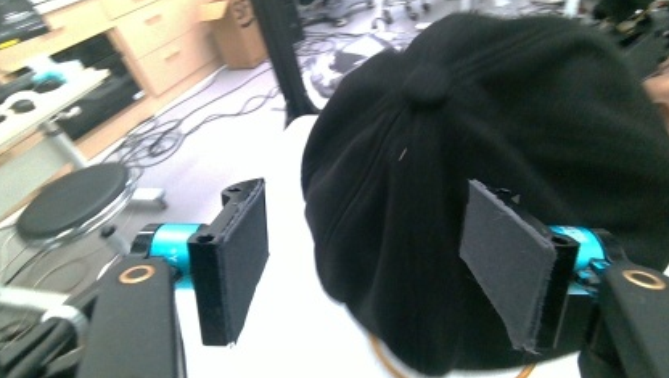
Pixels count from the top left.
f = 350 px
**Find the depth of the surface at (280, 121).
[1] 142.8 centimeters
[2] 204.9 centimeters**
2

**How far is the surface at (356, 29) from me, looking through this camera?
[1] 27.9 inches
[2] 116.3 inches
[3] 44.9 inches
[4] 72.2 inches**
2

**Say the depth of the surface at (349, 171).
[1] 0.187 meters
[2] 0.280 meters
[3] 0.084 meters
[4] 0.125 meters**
1

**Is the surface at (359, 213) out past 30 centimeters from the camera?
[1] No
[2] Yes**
1

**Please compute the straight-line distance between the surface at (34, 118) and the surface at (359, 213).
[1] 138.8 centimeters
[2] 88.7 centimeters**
1

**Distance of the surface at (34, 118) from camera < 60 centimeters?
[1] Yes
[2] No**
2

